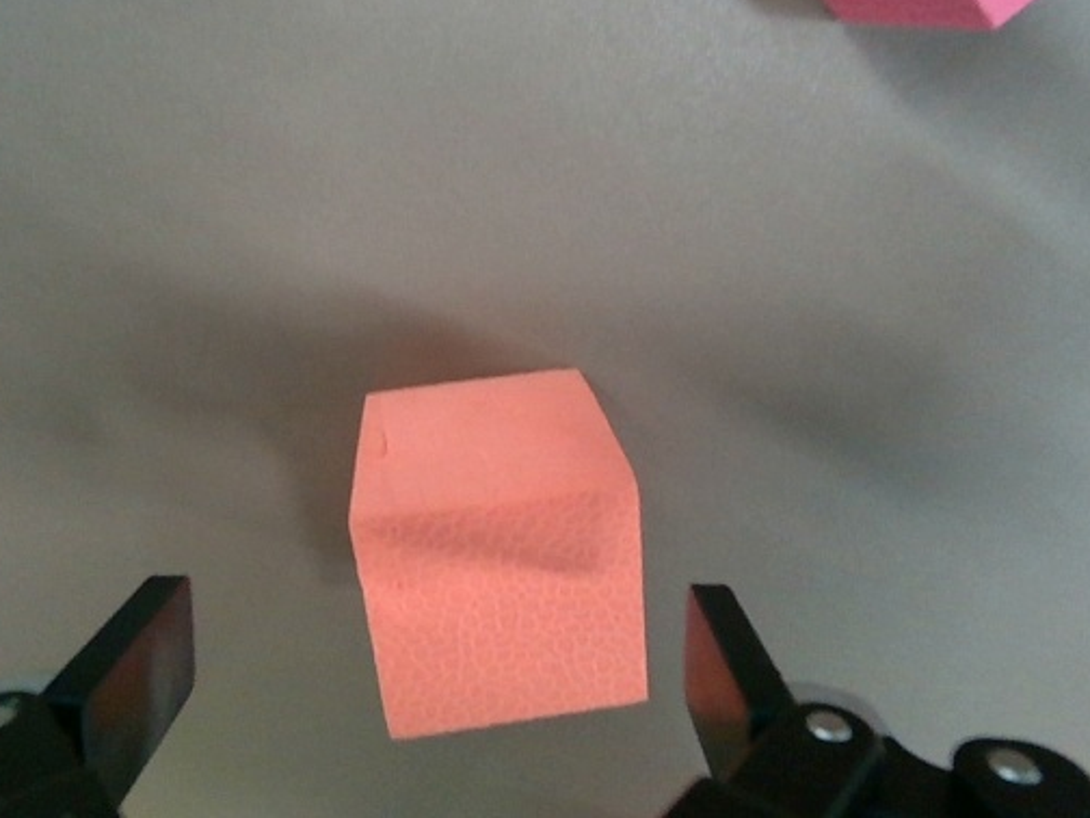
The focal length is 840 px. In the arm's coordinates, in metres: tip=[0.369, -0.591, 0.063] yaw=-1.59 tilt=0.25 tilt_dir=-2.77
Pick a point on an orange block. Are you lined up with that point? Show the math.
Orange block: at (494, 520)
Going straight down, the gripper lands at: (439, 605)
Offset right in the picture ≈ 0.011 m
Offset up in the picture ≈ 0.019 m
Picture right, in the arm's axes = (cos(yaw), sin(yaw)) = (cos(-1.59), sin(-1.59)) = (-0.019, -1.000)
Picture up, in the arm's axes = (-sin(yaw), cos(yaw)) = (1.000, -0.019)
Move = offset right * picture right + offset up * picture up = 0.011 * (-0.019, -1.000) + 0.019 * (1.000, -0.019) = (0.019, -0.011) m
New position = tip + move = (0.369, -0.591) + (0.019, -0.011) = (0.388, -0.602) m
Distance to move = sqrt(0.019^2 + (-0.011)^2) = 0.022 m
Lined up (within 0.02 m)? 0.022 >= 0.02, so no
